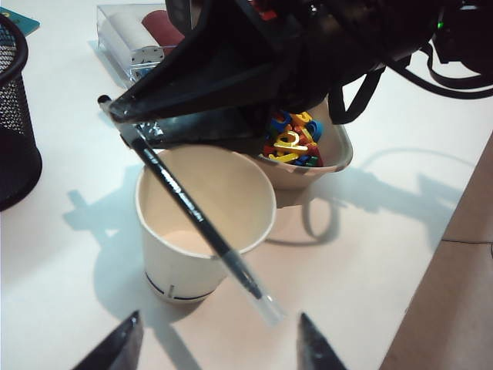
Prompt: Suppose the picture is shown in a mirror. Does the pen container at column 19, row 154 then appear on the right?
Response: yes

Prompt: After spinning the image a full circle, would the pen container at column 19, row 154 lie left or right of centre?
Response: left

